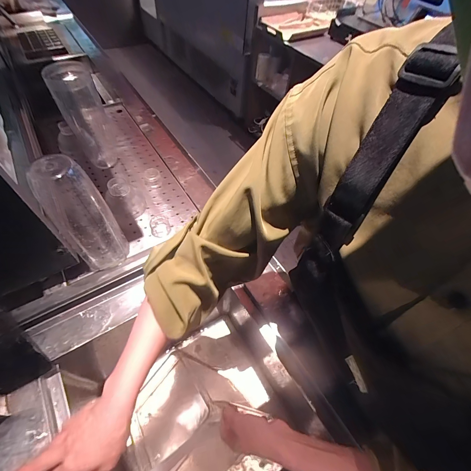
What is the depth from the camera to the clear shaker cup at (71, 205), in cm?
45.1
